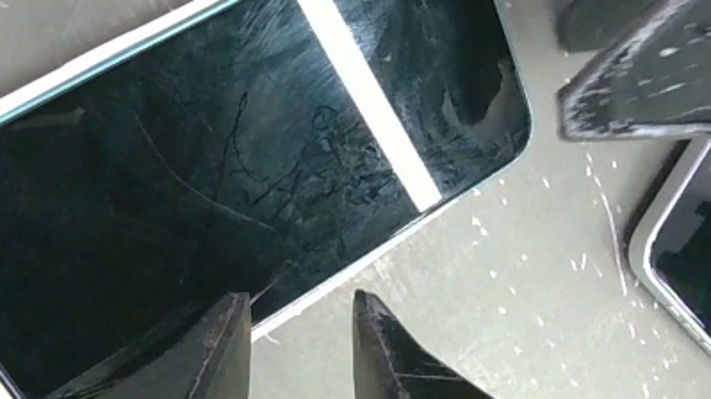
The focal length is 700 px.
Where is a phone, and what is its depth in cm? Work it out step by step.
Position in the image: (275, 130)
Edge pixels: (146, 25), (289, 314)
Span in the image = sqrt((289 - 146)^2 + (314 - 25)^2) = 322 px
Physical span ≈ 7.7 cm
Distance = focal length * physical span / span in the image = 700 * 7.7 / 322 = 16.7 cm
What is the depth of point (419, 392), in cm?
9.1
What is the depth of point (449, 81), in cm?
18.0
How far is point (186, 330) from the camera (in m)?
0.164
